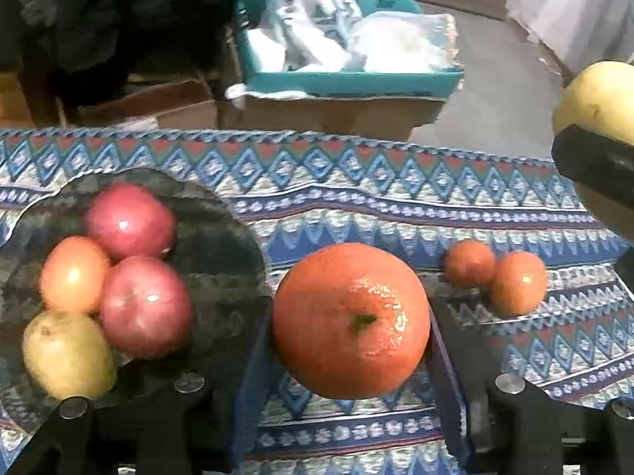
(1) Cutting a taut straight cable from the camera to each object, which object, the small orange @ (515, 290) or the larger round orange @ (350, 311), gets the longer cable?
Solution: the small orange
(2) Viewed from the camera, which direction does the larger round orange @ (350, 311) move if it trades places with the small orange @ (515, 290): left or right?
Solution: right
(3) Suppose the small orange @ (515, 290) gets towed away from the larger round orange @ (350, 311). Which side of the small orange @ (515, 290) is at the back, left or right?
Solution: left
